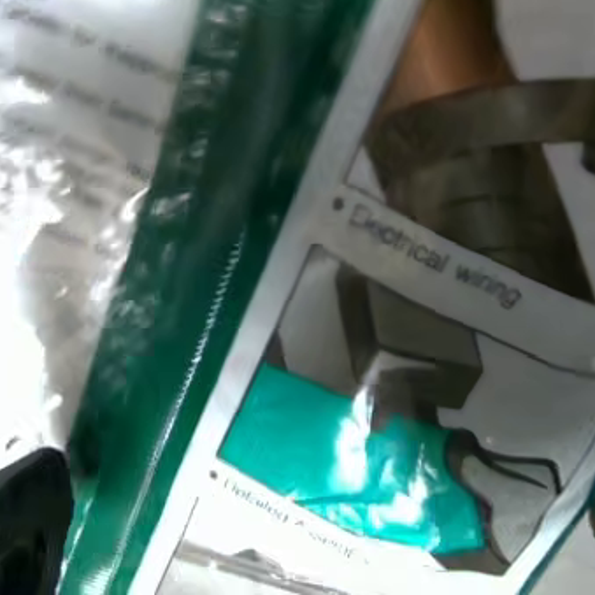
Is the glossy green-edged package @ 465,315 on the gripper's right or left side?
right
What is the up/down distance the TCP must travel in the tool frame to align with the glossy green-edged package @ 465,315? Say it as you would aloud.
three centimetres up
